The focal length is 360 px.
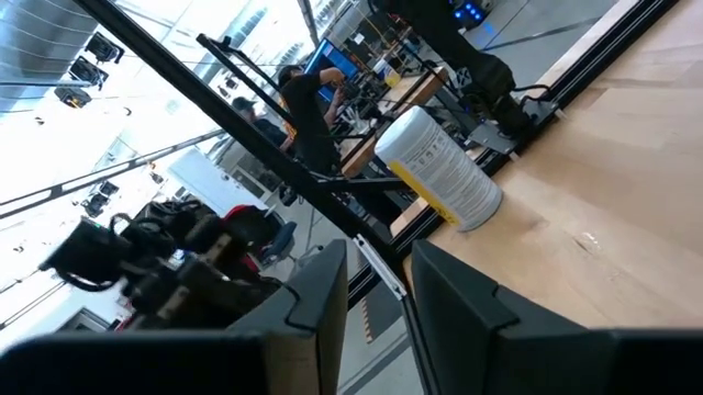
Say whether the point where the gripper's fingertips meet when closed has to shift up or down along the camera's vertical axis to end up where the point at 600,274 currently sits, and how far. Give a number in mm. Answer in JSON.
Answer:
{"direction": "down", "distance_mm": 66}

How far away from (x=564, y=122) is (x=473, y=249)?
0.918 feet

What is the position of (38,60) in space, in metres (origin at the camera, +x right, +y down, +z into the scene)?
(-2.037, -0.876, 2.316)

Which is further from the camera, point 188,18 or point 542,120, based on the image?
point 188,18

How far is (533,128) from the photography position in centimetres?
64.6

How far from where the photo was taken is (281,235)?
3907 millimetres

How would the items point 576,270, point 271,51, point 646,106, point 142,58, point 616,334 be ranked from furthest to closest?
point 271,51, point 142,58, point 646,106, point 576,270, point 616,334

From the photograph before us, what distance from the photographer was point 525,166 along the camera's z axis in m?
0.617

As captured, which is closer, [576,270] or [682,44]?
[576,270]

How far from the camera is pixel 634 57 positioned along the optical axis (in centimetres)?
58.6

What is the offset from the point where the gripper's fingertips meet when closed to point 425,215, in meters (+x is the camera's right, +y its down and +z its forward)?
(0.148, 0.026, 0.639)

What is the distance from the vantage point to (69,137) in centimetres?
366.6

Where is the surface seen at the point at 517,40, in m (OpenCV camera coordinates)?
(1.887, -1.738, 3.973)

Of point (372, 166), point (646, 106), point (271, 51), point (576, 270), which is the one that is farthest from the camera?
point (271, 51)

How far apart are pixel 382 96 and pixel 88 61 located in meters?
2.927

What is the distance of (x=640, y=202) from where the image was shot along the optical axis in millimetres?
391

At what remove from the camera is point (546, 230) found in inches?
18.71

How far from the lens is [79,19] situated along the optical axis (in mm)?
2337

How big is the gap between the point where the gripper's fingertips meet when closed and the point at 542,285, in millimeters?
388

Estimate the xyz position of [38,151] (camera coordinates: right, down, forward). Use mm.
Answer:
(-3008, -412, 3414)

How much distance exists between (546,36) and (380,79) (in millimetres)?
1824

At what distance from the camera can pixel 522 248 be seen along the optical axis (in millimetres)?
488

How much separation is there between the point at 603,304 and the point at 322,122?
82.24 inches

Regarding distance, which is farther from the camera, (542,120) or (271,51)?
(271,51)

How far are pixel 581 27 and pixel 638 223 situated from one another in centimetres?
333.3

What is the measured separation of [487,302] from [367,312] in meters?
2.639

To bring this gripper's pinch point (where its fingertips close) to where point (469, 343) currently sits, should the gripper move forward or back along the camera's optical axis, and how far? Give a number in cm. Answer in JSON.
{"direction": "back", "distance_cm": 4.0}
